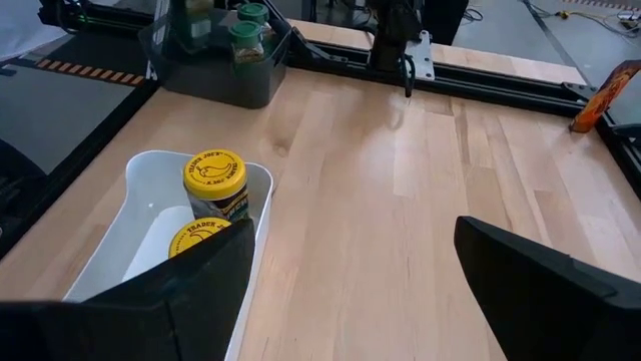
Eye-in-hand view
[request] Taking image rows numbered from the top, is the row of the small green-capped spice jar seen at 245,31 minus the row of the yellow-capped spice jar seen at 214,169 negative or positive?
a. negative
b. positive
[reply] a.
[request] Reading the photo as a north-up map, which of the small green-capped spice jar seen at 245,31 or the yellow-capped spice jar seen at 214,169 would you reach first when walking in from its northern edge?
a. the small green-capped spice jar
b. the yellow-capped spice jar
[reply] a.
